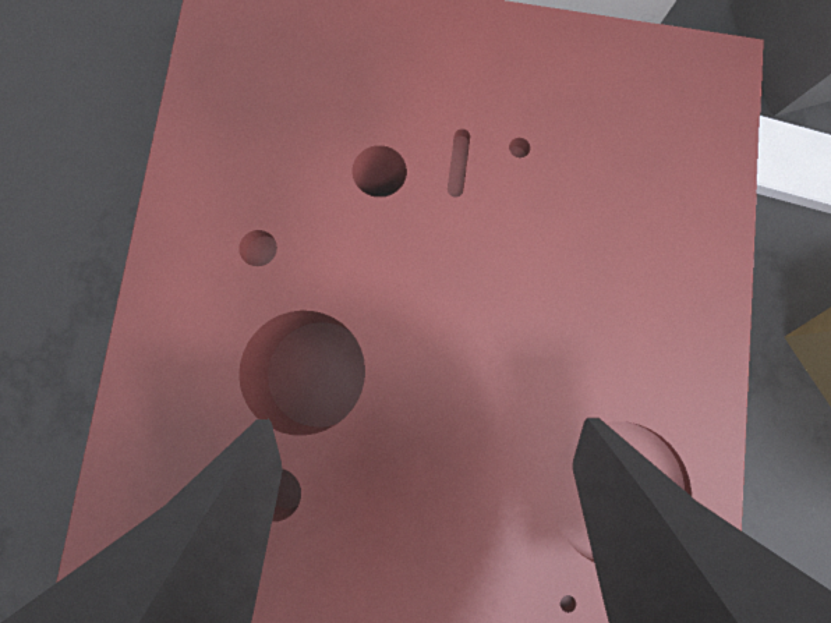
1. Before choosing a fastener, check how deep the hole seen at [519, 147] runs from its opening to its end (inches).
0.2 inches
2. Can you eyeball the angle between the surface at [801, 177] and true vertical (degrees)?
90°
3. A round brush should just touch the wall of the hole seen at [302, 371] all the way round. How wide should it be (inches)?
1.4 inches
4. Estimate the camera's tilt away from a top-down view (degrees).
10°
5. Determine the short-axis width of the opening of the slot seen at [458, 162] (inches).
0.2 inches
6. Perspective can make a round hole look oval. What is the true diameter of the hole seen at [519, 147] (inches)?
0.3 inches
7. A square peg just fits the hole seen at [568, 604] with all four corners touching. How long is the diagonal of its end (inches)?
0.2 inches
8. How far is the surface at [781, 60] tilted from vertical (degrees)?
0°
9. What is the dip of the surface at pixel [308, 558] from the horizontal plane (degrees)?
0°
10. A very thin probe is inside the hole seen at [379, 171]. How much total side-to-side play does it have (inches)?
0.7 inches
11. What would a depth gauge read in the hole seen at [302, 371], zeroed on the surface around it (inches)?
1.0 inches
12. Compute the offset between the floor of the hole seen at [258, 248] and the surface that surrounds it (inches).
0.2 inches
